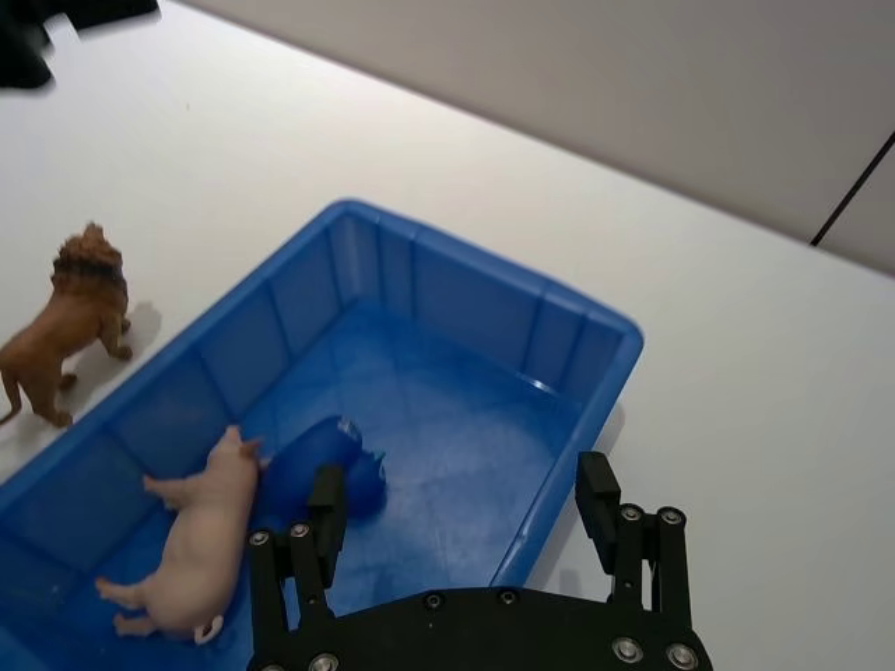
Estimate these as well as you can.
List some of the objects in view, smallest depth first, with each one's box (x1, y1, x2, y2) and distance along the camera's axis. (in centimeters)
- pink pig figurine: [95, 426, 260, 644], 22.1 cm
- blue toy figurine: [257, 417, 386, 528], 24.8 cm
- brown lion figurine: [0, 222, 131, 428], 28.8 cm
- blue plastic bin: [0, 201, 642, 671], 32.2 cm

